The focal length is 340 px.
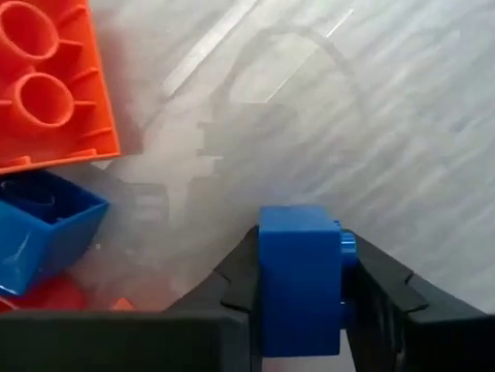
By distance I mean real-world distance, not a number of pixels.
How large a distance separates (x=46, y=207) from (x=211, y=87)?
5.6 centimetres

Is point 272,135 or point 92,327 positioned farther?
point 272,135

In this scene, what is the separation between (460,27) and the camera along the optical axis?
0.323 feet

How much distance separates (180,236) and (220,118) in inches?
1.51

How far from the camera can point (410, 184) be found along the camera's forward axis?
0.342ft

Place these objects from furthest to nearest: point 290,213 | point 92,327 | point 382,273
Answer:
1. point 290,213
2. point 382,273
3. point 92,327

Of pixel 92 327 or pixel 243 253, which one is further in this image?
pixel 243 253

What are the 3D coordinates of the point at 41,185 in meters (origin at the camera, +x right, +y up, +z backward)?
(-0.058, 0.000, -0.095)

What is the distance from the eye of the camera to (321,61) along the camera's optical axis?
0.099 m

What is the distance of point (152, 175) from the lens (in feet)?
0.338

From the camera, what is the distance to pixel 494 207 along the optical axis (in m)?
0.105

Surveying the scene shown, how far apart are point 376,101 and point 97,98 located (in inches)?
3.18

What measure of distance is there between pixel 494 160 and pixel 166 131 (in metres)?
0.104

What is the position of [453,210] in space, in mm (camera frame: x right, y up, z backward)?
(67, -8, -105)

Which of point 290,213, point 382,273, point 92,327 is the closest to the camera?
point 92,327

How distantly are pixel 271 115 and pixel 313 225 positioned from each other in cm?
3.8

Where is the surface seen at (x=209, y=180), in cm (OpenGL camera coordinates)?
(-1.1, 0.2, -10.3)

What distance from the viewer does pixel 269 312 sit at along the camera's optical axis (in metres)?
0.078

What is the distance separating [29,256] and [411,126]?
0.109 meters

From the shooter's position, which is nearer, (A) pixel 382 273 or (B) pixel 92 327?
(B) pixel 92 327

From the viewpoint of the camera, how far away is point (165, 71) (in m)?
0.099

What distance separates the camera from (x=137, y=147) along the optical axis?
102mm

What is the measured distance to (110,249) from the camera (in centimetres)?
10.6
